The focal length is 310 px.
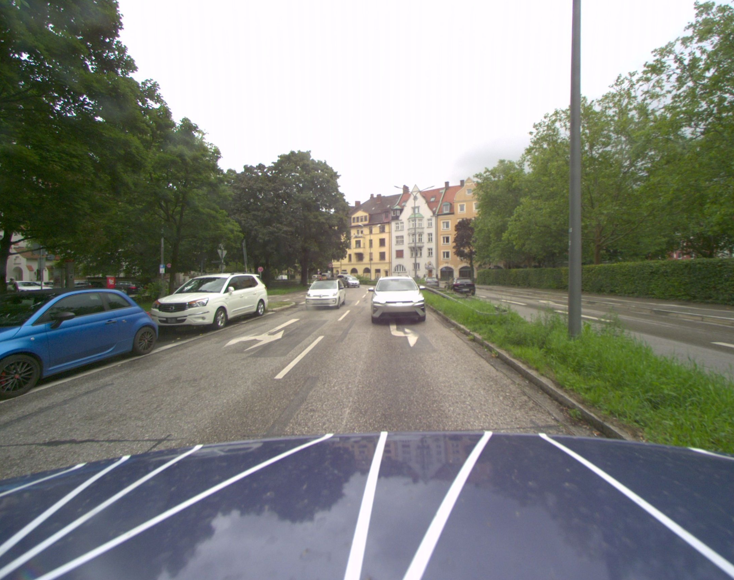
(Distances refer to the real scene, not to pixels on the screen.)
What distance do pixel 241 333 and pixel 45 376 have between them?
5011 millimetres

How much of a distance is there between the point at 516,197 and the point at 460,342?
32.0 metres

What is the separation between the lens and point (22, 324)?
517cm

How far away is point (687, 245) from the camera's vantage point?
39.4 metres

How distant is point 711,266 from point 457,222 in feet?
198

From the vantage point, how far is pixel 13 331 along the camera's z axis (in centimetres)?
492

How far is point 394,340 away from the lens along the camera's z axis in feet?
26.2

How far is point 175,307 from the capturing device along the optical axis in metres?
9.30

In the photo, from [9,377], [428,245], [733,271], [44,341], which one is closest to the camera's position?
[9,377]

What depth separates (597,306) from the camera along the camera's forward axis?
13981 millimetres

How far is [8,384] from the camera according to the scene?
14.9 feet

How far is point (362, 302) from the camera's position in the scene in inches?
752

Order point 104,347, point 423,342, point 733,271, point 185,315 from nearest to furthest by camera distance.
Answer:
point 104,347 < point 423,342 < point 185,315 < point 733,271

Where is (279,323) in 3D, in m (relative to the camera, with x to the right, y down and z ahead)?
(-3.25, 1.24, 11.85)

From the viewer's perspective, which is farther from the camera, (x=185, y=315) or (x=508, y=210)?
(x=508, y=210)

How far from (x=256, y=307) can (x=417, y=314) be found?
6.62 m

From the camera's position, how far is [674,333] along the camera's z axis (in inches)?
313

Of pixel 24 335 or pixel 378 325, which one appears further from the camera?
pixel 378 325

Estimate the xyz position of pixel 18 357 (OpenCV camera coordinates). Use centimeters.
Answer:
(-488, 93, 469)

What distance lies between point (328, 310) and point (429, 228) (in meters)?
62.4

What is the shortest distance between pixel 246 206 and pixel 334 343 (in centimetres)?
2912

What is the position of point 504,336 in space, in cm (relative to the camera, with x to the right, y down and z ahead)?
(301, 101, 658)

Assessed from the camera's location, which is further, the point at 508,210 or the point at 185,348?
the point at 508,210
